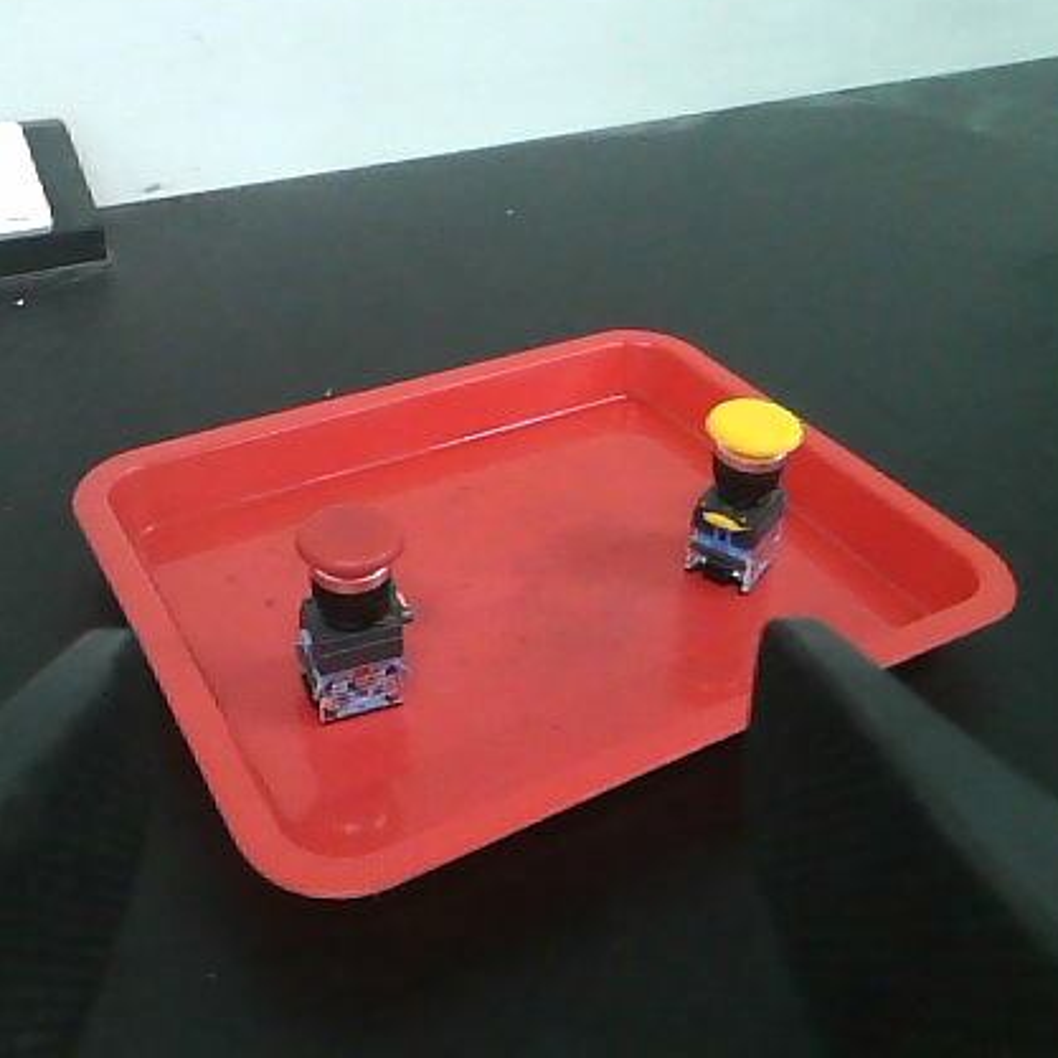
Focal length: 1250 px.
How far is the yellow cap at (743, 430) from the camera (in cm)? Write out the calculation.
True span ≈ 3.9 cm
Edge pixels: (706, 430), (803, 430)
Apparent span = 803 - 706 = 97 px
Distance = focal length · true span / apparent span = 1250 · 3.9 / 97 = 50.3 cm
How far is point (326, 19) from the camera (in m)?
0.906
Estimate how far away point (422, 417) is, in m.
0.622
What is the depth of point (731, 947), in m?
0.395
